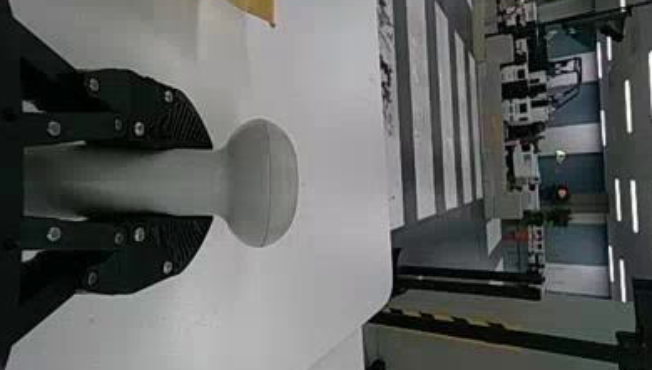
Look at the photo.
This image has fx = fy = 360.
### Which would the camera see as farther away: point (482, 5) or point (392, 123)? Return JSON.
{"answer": "point (482, 5)"}

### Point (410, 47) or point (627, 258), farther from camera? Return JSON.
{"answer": "point (627, 258)"}

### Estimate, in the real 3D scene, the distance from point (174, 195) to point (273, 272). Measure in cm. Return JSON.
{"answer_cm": 15}

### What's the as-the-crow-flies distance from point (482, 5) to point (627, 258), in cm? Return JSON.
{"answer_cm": 776}

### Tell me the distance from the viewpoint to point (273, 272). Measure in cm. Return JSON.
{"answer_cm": 32}

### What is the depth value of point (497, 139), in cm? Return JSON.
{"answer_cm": 684}

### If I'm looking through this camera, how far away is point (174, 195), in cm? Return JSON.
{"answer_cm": 19}

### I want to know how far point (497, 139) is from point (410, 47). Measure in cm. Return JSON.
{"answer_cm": 458}

